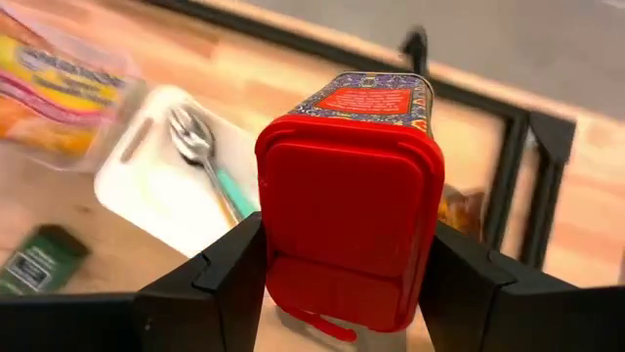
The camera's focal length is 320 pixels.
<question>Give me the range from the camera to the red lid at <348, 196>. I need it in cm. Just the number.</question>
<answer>8</answer>
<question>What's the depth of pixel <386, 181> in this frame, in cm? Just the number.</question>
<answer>7</answer>
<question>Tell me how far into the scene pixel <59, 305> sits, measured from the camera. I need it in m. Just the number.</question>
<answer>0.04</answer>
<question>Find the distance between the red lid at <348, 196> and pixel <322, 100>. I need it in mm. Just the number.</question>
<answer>35</answer>
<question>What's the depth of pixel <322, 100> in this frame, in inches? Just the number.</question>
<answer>4</answer>
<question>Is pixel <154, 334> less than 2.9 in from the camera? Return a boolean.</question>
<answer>true</answer>
